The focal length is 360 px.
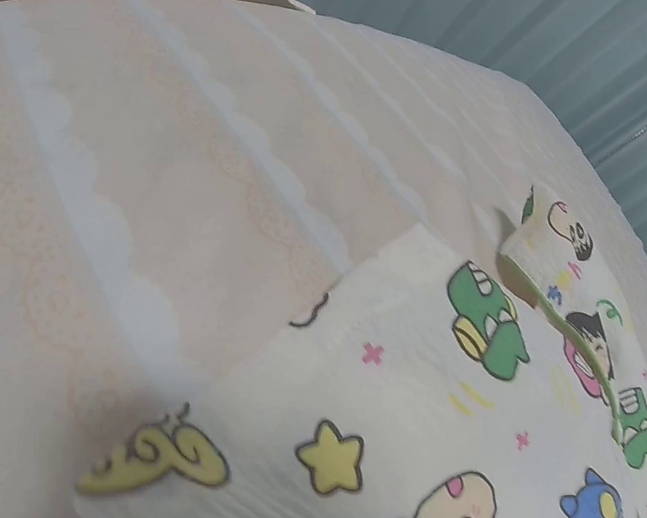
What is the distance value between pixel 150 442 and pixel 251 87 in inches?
6.73

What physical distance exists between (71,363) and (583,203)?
68.7 cm

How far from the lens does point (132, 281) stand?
9.4 centimetres

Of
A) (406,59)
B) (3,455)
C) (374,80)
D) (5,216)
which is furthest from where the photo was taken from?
(406,59)

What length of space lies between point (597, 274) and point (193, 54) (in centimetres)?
26.4

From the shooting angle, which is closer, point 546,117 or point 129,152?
point 129,152

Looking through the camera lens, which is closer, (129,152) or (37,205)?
(37,205)

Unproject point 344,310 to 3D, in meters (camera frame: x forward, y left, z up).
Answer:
(0.122, -0.007, -0.017)

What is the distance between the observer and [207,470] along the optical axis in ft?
0.236

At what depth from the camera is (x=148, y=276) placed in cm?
9.7

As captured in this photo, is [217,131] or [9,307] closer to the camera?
[9,307]

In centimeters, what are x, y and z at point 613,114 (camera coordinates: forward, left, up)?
(104.5, -97.3, 55.3)

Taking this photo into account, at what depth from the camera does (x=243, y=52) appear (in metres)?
0.204

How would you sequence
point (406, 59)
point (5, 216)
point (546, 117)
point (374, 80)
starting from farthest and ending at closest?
1. point (546, 117)
2. point (406, 59)
3. point (374, 80)
4. point (5, 216)

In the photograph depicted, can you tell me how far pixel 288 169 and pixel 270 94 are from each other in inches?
2.34

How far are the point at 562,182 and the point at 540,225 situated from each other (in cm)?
37.7

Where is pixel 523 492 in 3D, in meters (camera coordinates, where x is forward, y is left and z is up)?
(0.109, -0.079, -0.086)

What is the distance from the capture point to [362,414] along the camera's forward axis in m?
0.099

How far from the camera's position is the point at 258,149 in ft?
0.510

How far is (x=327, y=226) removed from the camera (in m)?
0.148

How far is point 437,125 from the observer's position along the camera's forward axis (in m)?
0.299

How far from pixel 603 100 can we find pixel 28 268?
1533 millimetres

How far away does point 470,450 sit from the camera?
0.352 feet
